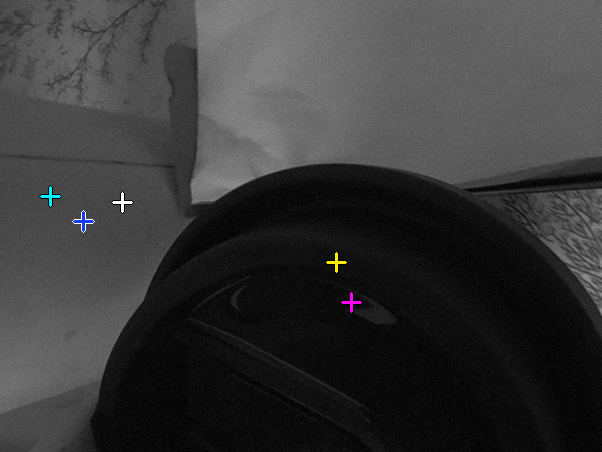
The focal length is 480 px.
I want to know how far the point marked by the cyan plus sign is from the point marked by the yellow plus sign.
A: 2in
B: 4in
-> B
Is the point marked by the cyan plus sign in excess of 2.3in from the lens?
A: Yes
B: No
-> A
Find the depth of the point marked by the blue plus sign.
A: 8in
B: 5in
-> B
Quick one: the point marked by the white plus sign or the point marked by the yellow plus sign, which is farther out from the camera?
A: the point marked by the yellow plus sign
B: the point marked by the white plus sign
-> B
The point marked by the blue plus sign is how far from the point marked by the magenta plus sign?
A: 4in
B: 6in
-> A
